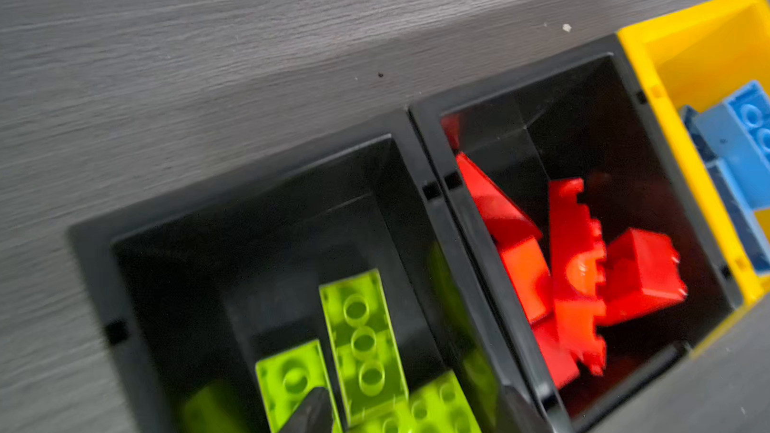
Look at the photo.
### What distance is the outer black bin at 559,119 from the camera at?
19.7 cm

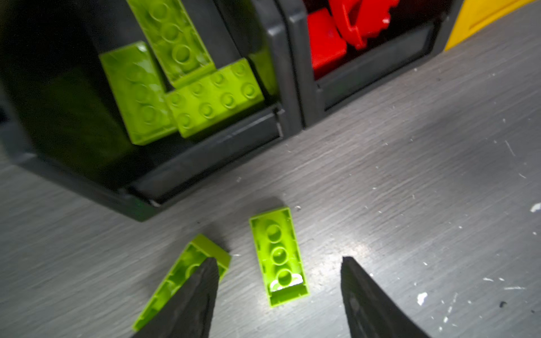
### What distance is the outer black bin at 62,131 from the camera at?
9.5 cm

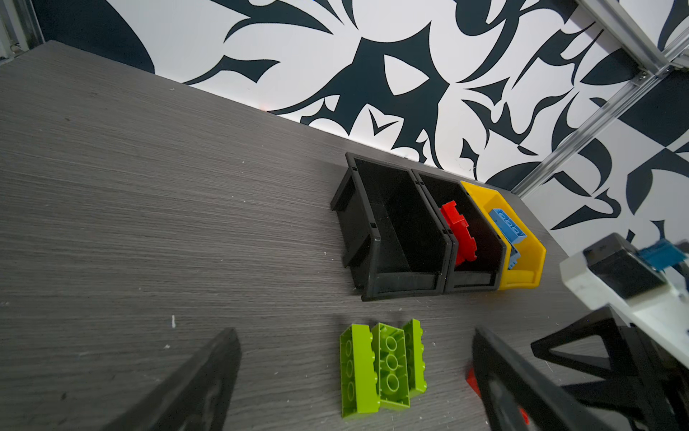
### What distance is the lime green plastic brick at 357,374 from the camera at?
20.4 cm

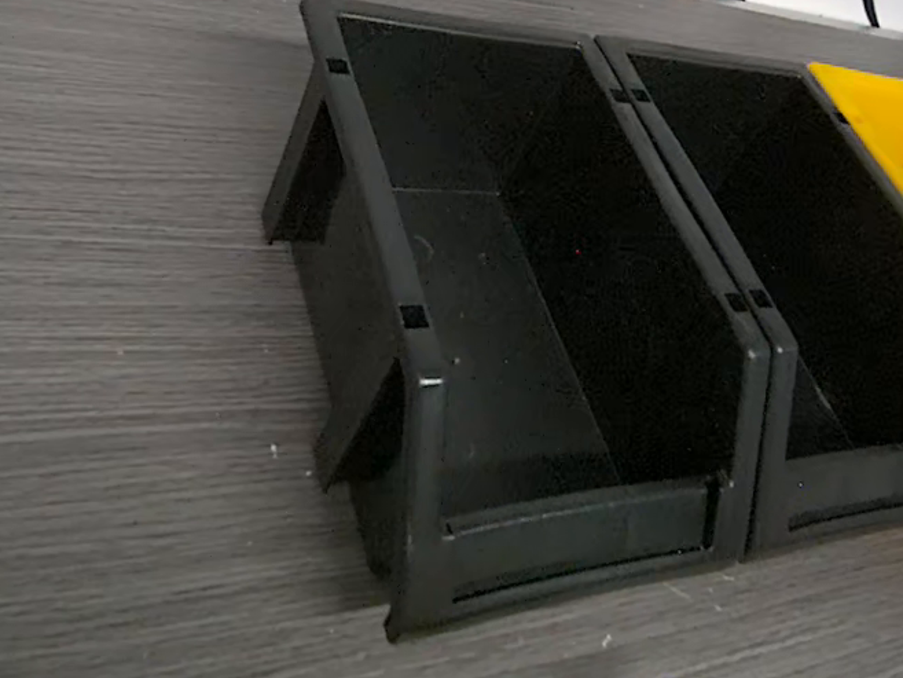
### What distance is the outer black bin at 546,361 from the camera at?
35.1 cm

